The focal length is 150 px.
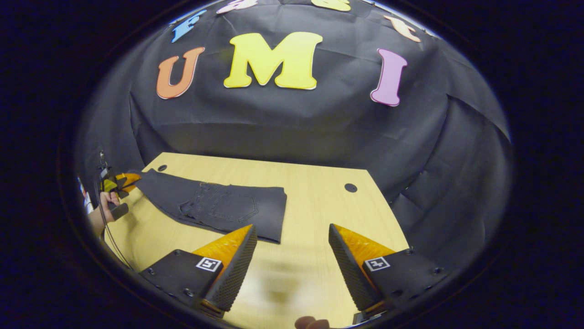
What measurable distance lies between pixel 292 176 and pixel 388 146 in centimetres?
51.3

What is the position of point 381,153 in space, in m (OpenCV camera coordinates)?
(0.454, -0.087, 0.647)

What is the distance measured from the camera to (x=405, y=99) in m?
0.443

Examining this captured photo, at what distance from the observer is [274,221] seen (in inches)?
14.27

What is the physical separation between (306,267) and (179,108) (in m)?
0.806

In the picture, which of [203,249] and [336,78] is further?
[336,78]

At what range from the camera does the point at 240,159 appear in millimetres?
657

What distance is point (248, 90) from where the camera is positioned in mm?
453

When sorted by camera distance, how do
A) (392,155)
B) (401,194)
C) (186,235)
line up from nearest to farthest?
(186,235)
(392,155)
(401,194)

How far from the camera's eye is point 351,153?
0.651m

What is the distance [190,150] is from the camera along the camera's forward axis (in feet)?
1.988

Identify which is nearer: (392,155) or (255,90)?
(255,90)

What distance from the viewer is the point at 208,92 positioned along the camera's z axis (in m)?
0.443

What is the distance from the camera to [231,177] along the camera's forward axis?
53.6 centimetres

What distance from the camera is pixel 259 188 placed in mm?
474

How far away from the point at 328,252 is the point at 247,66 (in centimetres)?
71.6

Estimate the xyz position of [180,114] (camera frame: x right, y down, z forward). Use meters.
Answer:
(-0.510, -0.276, 0.471)

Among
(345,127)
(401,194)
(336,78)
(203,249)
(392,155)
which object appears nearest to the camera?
(203,249)

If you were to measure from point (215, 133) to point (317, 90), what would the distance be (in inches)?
18.38

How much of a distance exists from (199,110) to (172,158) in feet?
1.099

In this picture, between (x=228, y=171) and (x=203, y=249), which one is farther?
(x=228, y=171)

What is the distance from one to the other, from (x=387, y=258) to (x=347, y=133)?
1.932 feet

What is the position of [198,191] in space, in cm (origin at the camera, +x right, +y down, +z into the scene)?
(-31.7, 8.8, 41.3)
